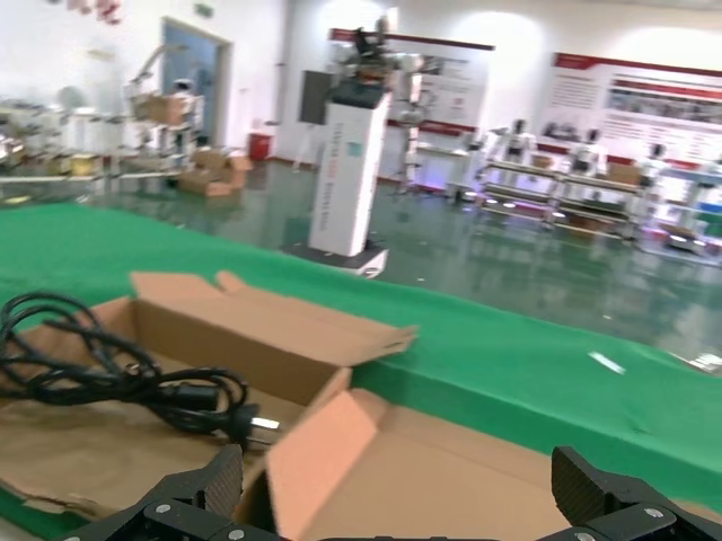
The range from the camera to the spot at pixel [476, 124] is 597cm.
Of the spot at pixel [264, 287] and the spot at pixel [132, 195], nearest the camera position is the spot at pixel [264, 287].
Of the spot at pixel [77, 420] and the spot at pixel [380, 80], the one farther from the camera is the spot at pixel [380, 80].
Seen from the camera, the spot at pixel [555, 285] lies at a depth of 371cm.
